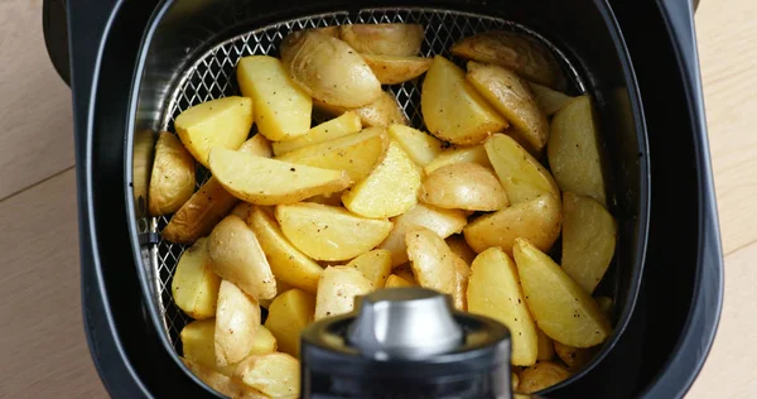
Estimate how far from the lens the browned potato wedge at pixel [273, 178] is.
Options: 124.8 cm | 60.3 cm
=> 60.3 cm
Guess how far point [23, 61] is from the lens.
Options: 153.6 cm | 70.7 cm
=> 70.7 cm
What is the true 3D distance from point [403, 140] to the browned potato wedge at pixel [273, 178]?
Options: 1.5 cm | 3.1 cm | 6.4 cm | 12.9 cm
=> 6.4 cm
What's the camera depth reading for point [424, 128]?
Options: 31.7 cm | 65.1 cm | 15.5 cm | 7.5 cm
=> 65.1 cm
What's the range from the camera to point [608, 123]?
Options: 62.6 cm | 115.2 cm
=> 62.6 cm
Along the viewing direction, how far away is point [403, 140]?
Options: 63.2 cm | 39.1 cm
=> 63.2 cm
